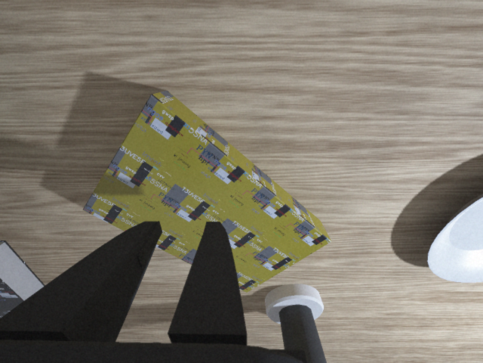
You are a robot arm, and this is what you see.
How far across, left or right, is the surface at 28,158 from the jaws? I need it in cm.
Approximately 16.4 cm left.
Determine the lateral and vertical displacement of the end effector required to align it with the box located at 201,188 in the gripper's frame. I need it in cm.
Go 0.6 cm right and 1.0 cm up.
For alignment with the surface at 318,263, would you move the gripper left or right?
I'd say right.
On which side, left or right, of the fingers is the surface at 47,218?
Left, I think.
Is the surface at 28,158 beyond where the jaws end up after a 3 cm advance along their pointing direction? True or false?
True
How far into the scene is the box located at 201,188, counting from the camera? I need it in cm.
15.4 cm or so.
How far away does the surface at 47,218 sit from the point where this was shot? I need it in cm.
Maybe 21.3 cm.
